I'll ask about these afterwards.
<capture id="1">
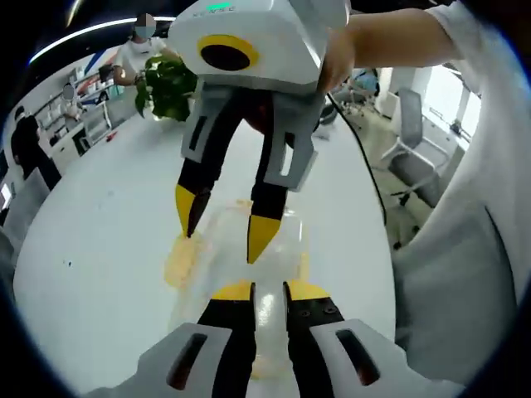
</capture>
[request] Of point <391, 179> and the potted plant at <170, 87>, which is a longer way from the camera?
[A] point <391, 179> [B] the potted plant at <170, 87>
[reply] A
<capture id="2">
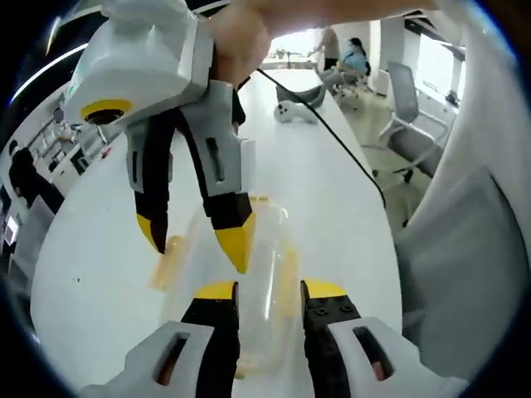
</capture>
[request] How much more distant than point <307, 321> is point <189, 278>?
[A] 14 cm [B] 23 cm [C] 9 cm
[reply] A
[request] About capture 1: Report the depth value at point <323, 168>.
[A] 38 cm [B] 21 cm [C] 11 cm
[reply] A
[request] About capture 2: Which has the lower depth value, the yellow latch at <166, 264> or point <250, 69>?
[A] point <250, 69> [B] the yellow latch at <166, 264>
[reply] A
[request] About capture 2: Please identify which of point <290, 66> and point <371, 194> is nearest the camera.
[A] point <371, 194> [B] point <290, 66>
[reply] A
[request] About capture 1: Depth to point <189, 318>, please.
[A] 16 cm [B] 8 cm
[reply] A
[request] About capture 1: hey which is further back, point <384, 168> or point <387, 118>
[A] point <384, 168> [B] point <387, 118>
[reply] B
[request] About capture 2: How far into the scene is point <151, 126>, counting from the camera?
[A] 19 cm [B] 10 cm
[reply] B
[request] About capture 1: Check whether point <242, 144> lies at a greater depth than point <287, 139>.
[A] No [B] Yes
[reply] B
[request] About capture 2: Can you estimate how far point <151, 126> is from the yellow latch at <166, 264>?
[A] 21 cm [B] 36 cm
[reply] A
